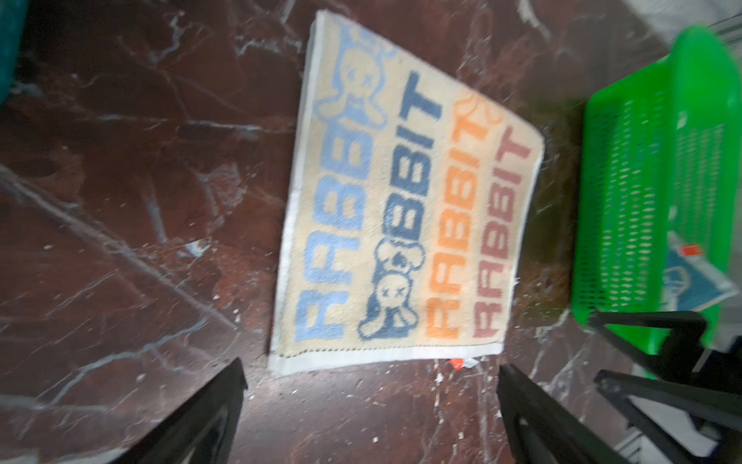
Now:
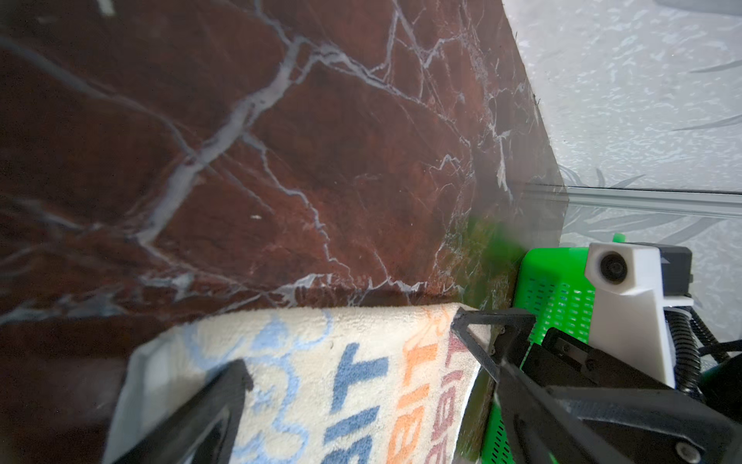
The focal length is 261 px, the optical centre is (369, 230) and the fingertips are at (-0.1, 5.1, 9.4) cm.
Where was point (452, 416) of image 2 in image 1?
[511, 214]
